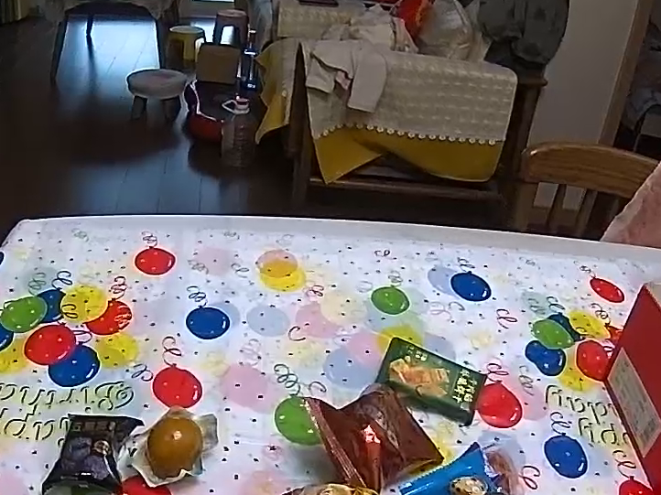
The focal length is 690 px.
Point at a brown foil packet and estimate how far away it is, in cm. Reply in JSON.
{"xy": [369, 435], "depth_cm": 44.9}
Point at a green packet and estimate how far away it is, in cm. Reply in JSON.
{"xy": [430, 378], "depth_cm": 54.7}
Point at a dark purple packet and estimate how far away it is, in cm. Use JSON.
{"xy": [92, 454], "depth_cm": 43.7}
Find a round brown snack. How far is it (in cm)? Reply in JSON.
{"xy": [174, 446], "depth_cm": 45.5}
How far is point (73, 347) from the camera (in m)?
0.56
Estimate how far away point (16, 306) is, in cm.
59.3
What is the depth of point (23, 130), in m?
2.70
